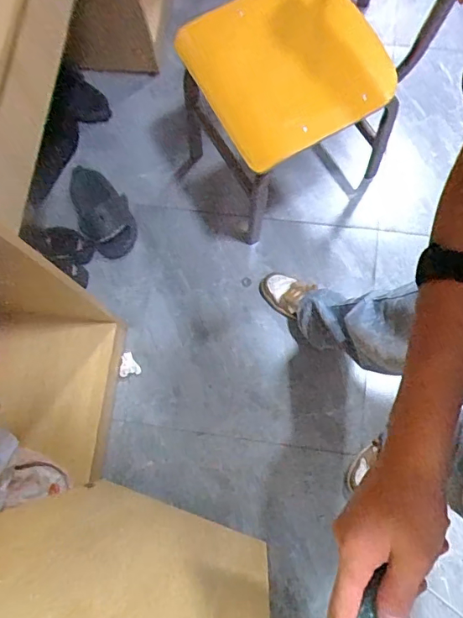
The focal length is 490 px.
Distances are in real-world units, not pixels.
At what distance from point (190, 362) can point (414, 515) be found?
3.107 feet

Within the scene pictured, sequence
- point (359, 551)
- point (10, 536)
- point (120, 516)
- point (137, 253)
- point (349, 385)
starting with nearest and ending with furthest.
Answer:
1. point (359, 551)
2. point (10, 536)
3. point (120, 516)
4. point (349, 385)
5. point (137, 253)

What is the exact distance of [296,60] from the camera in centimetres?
115.9

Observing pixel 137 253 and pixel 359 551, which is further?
pixel 137 253

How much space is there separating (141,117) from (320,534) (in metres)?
1.290

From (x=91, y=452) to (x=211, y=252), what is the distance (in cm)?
58.0

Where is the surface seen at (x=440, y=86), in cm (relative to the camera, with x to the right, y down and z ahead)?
(61.2, -64.9, 142.0)

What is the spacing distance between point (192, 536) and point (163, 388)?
38.5 centimetres

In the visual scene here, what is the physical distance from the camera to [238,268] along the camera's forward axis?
128.5 cm

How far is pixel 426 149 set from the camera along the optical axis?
1.338 m

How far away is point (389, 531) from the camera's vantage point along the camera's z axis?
0.314 meters

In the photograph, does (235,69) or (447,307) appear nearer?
(447,307)

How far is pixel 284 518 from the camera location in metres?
1.134

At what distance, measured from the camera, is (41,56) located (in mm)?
1095

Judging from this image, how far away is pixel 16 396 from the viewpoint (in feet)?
3.590

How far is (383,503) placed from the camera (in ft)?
1.056

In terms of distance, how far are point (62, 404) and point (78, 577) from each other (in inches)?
24.46

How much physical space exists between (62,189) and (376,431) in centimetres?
101.2

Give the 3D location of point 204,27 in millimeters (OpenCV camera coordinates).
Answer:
(-54, -560, 966)

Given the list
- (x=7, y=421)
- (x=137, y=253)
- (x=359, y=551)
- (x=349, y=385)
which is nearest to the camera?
(x=359, y=551)

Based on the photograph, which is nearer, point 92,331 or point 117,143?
point 92,331

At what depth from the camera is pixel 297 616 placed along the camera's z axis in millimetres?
1089

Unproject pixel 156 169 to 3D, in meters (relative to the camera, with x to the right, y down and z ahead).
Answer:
(-0.215, -0.400, 1.392)
